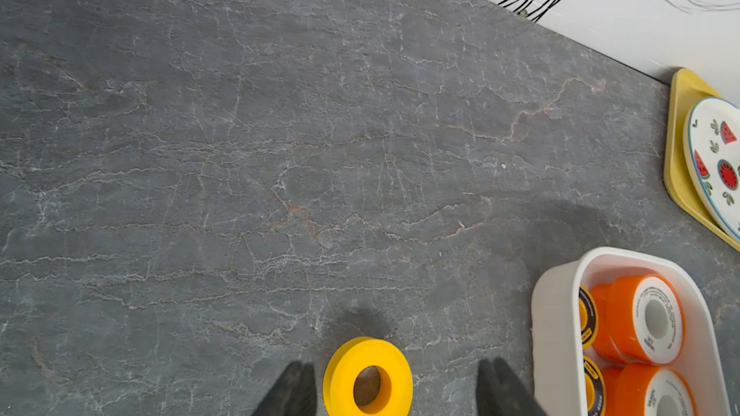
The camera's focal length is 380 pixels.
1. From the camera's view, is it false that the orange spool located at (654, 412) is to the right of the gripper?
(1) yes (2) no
2
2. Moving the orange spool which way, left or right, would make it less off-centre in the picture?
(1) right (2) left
2
